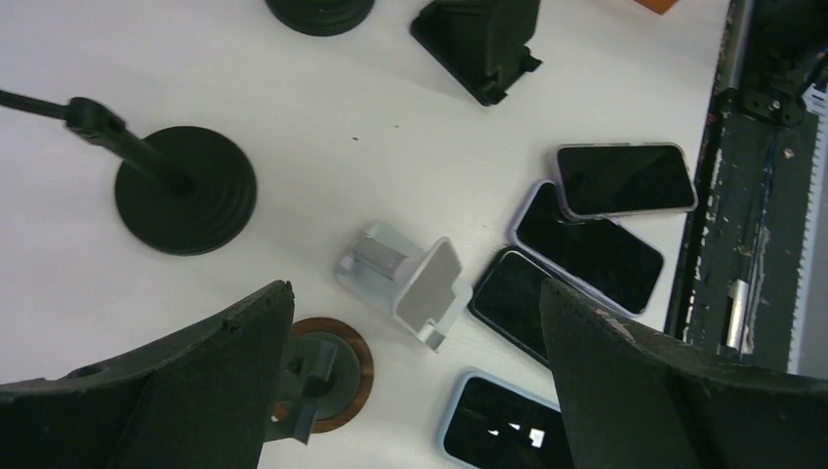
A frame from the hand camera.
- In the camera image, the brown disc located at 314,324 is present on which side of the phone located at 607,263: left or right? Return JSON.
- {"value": "left"}
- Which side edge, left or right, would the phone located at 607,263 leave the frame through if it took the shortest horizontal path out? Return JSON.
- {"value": "right"}
